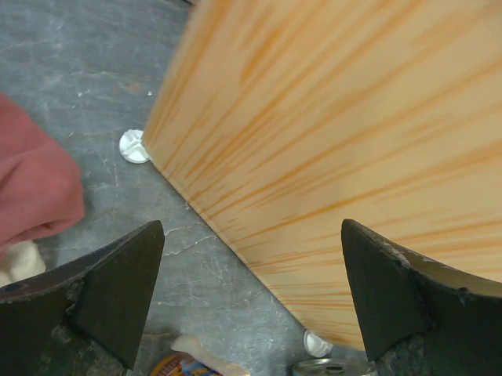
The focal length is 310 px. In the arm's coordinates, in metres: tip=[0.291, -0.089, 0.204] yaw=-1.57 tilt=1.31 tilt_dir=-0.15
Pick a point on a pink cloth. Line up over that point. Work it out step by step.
Pink cloth: pixel (41, 187)
Where the gripper would land: (161, 272)
Offset right in the picture ≈ -0.104 m
Offset up in the picture ≈ 0.041 m
Picture right, in the arm's axes = (cos(yaw), sin(yaw)) = (cos(-1.57), sin(-1.57)) = (0.001, -1.000)
Picture up, in the arm's axes = (-sin(yaw), cos(yaw)) = (1.000, 0.001)
Move = offset right × picture right + offset up × picture up = -0.104 × (0.001, -1.000) + 0.041 × (1.000, 0.001) = (0.041, 0.104) m
Goal = tip + move = (0.291, -0.089) + (0.041, 0.104) = (0.332, 0.015) m
Distance to move = √(0.041² + 0.104²) = 0.112 m
Lined up to begin with (within 0.02 m)? 0.112 ≥ 0.02, so no
